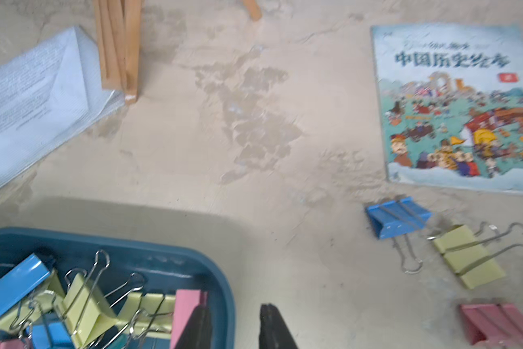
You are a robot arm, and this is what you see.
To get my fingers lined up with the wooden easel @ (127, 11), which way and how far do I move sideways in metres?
left by 0.115
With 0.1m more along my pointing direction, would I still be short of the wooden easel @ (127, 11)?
Yes
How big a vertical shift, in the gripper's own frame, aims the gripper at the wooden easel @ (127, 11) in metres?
up by 0.097
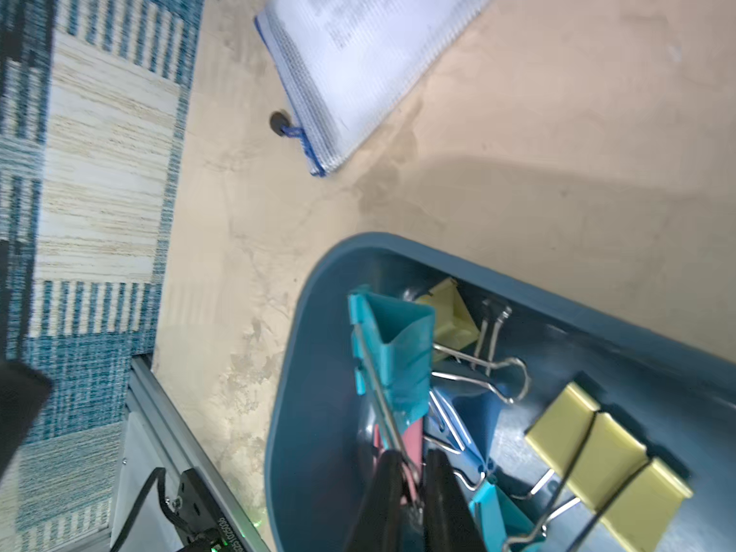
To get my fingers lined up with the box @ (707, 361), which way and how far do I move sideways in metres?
right by 0.064
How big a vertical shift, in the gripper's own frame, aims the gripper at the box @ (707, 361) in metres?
up by 0.042
